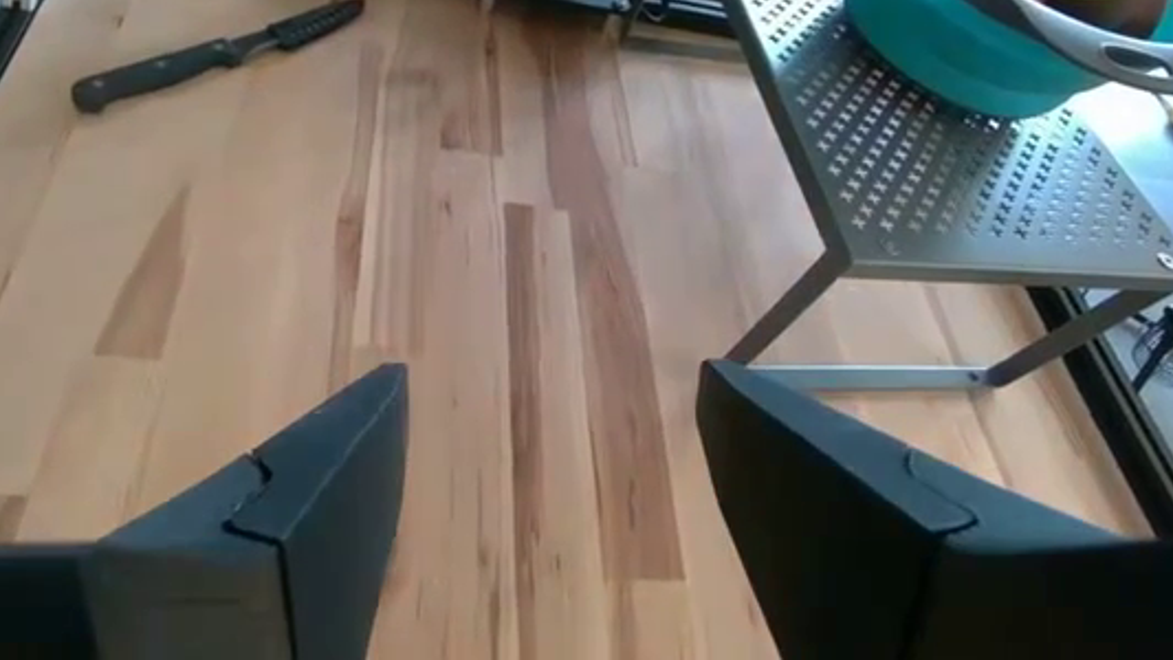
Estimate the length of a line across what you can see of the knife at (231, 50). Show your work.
True span ≈ 21.0 cm
Opposite edges: (73, 100), (362, 10)
Span in pixels = √((362 − 73)² + (100 − 10)²) = 303 px
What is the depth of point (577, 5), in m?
0.577
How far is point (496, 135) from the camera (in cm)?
50.4
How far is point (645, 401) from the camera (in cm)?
41.1
